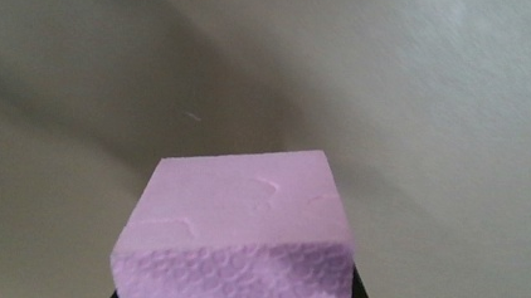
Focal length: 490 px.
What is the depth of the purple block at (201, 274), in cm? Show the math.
Actual size ≈ 5.8 cm
Opposite edges: (113, 274), (351, 274)
Size in the image = 351 - 113 = 238 px
Depth = focal length · actual size / size in the image = 490 · 5.8 / 238 = 11.9 cm
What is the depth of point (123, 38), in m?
0.21
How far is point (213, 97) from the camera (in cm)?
21.8
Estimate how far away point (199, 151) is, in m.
0.23
